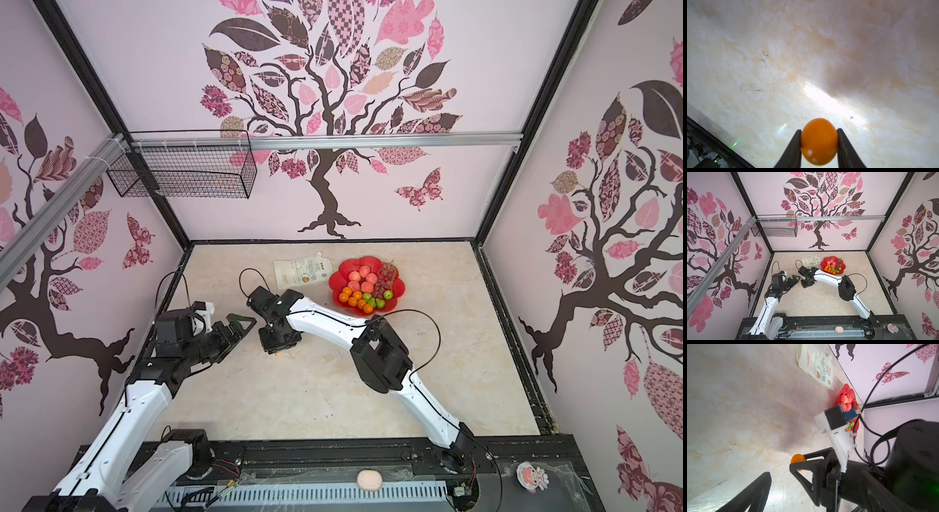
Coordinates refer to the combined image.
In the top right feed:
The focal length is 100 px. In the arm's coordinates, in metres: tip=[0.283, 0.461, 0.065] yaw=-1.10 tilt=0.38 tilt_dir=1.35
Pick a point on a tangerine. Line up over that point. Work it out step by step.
Tangerine: at (819, 148)
Where the gripper would land: (818, 134)
Offset right in the picture ≈ 0.007 m
Offset up in the picture ≈ 0.005 m, ignoring height (the point only appears below the landing spot because of the viewpoint)
Picture right, in the arm's axes = (cos(yaw), sin(yaw)) = (cos(-1.10), sin(-1.10)) = (0.454, -0.891)
Picture up, in the arm's axes = (-sin(yaw), cos(yaw)) = (0.891, 0.454)
Move = offset right × picture right + offset up × picture up = 0.007 × (0.454, -0.891) + 0.005 × (0.891, 0.454) = (0.008, -0.004) m
Target = tip + move = (0.283, 0.461) + (0.008, -0.004) = (0.291, 0.457) m
Length of the move = √(0.008² + (-0.004)²) = 0.009 m
Lined up to begin with (within 0.02 m)? 0.009 < 0.02, so yes
